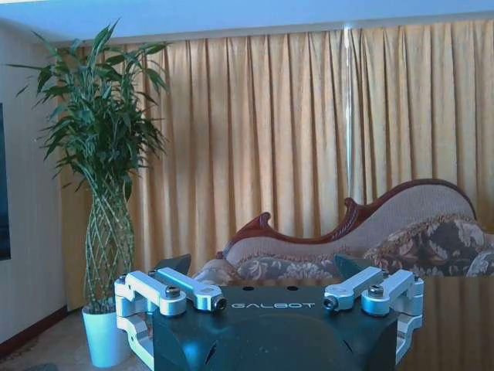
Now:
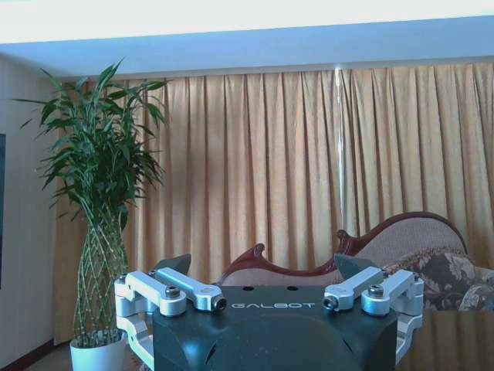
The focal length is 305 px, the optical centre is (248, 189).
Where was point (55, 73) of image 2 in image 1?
[47, 35]
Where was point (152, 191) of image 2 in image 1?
[155, 160]
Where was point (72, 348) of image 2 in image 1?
[85, 314]
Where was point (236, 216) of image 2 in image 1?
[241, 184]
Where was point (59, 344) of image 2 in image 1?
[72, 310]
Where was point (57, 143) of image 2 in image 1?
[55, 111]
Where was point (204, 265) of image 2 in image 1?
[210, 233]
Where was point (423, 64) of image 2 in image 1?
[438, 21]
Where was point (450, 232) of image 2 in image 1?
[460, 199]
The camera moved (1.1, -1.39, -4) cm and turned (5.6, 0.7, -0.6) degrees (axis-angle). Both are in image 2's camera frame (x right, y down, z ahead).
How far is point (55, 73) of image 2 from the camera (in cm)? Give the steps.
In image 1: (47, 35)
Lens distortion: small
Without the rotation = (47, 35) rotated by (-5.6, -0.7, 0.6) degrees = (52, 68)
Parallax in y = 68 - 73 = -5 px, too small to triangulate
Depth ≈ 246.0 cm
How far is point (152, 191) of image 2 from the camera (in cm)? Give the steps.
In image 1: (155, 160)
Lens distortion: small
Without the rotation = (155, 160) rotated by (-5.6, -0.7, 0.6) degrees = (152, 189)
Parallax in y = 189 - 191 = -2 px, too small to triangulate
Depth ≈ 268.3 cm
